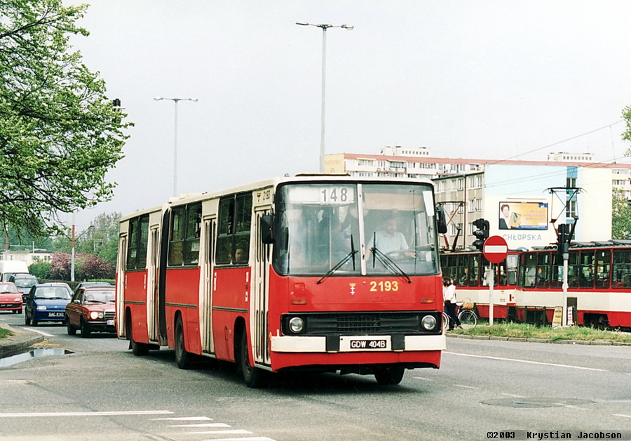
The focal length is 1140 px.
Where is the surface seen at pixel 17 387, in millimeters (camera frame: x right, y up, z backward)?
(-4102, -2299, -15641)

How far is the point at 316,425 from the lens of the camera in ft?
37.0

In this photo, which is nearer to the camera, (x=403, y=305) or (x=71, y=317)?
(x=403, y=305)

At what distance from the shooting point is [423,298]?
1471 cm

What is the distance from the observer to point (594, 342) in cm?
2909

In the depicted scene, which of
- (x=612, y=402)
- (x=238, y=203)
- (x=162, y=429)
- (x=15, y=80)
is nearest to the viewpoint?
(x=162, y=429)

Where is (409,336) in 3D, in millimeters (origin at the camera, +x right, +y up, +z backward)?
(1212, -1483, -14625)

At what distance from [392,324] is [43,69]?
20489mm

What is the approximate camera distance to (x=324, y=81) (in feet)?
152

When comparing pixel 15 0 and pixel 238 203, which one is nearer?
pixel 238 203

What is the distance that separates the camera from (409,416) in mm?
12141

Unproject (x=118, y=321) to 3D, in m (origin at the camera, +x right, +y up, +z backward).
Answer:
(-4.43, -2.28, -25.55)

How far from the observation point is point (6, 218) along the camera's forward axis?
1270 inches

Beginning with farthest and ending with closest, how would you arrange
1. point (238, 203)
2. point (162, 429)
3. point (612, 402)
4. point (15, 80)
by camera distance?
point (15, 80), point (238, 203), point (612, 402), point (162, 429)

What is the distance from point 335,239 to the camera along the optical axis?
14.6 m

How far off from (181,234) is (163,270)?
1.44 metres

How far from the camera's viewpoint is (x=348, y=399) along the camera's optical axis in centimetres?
1411

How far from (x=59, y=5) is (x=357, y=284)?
71.8 ft

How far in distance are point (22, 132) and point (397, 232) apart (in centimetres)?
1697

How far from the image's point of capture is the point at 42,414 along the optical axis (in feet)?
40.2

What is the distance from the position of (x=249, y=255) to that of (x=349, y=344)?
2266mm

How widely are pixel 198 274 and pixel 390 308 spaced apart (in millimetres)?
4856

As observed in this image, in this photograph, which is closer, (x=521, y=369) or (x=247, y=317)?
(x=247, y=317)
